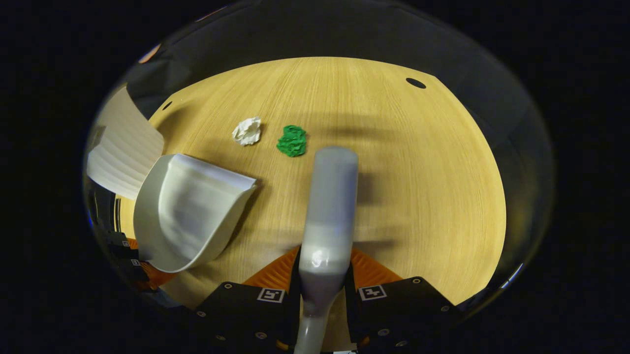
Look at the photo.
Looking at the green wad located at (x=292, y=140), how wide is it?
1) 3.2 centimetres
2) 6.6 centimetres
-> 1)
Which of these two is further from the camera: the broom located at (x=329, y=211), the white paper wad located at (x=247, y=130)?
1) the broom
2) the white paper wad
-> 2)
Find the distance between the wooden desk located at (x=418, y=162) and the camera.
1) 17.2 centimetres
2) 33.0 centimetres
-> 1)
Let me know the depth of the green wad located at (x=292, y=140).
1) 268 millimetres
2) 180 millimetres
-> 2)
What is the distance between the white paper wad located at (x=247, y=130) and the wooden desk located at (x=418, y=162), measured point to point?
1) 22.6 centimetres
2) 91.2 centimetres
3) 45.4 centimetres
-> 1)
